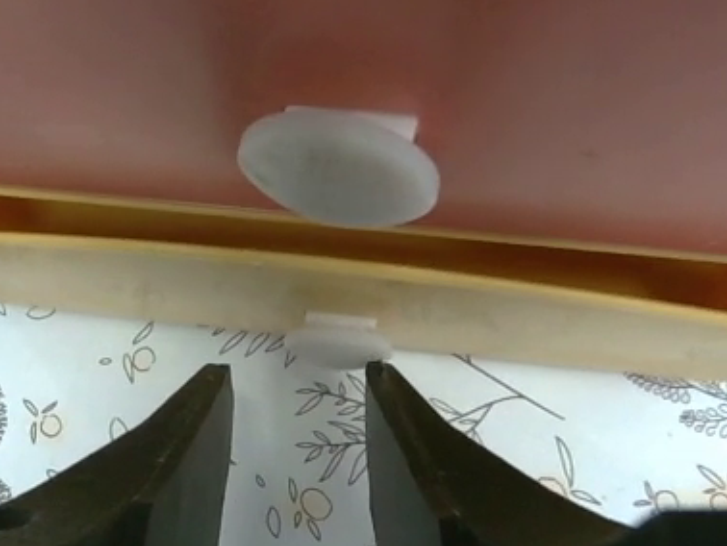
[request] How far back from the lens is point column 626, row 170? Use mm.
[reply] Point column 626, row 170 sits about 91 mm away.
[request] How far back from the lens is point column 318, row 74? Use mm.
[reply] Point column 318, row 74 sits about 76 mm away.
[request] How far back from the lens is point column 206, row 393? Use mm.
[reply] Point column 206, row 393 sits about 122 mm away.
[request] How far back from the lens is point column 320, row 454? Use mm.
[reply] Point column 320, row 454 sits about 184 mm away.
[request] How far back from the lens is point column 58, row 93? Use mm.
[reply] Point column 58, row 93 sits about 85 mm away.
